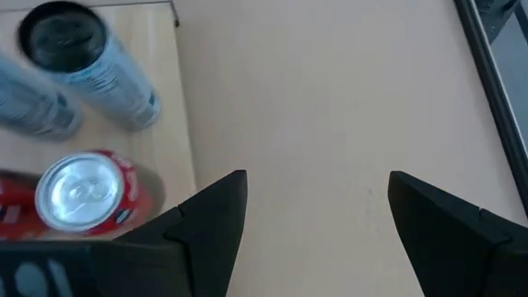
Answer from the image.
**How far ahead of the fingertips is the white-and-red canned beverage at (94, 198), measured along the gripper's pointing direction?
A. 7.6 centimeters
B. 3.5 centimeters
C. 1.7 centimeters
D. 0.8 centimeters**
A. 7.6 centimeters

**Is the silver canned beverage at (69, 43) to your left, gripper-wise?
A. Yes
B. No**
A. Yes

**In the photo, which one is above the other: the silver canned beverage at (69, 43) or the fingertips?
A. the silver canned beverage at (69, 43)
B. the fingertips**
A. the silver canned beverage at (69, 43)

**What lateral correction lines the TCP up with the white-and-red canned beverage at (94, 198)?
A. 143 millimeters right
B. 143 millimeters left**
B. 143 millimeters left

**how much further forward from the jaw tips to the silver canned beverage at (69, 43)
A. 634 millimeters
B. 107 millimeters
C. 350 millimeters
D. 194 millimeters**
B. 107 millimeters

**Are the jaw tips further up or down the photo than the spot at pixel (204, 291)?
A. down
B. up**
B. up

